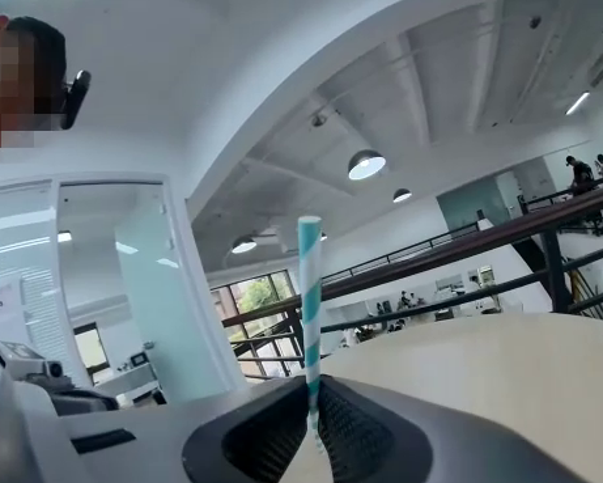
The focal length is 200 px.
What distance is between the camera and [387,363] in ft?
1.52

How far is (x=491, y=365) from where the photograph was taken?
0.833 ft

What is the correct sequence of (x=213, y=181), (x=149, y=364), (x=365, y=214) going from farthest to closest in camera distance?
(x=365, y=214) → (x=149, y=364) → (x=213, y=181)

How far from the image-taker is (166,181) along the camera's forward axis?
1637mm

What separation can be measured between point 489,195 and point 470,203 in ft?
2.24

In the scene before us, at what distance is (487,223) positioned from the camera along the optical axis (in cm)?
415.0

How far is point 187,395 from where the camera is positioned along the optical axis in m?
1.44

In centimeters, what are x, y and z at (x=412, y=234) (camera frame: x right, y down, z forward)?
(366.4, -31.0, 606.5)

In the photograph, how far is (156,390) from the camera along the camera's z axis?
2.14m

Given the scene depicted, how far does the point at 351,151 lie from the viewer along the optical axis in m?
4.63

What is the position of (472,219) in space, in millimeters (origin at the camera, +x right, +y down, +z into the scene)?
(5243, -896, 4984)

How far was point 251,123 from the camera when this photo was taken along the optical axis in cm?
123.7

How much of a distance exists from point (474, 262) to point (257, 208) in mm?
6839

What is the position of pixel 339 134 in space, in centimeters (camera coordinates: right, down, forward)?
(75.3, -225.5, 395.4)

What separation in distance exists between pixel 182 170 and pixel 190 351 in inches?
65.57

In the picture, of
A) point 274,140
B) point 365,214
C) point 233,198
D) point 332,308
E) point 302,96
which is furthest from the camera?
point 332,308

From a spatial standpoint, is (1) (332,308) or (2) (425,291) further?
(1) (332,308)

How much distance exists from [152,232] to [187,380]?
1391 mm

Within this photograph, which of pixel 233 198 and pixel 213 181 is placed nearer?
pixel 213 181

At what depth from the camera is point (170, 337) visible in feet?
4.90

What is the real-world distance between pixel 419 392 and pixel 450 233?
6777 millimetres

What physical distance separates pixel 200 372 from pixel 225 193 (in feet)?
11.93

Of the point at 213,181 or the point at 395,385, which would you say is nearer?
the point at 395,385
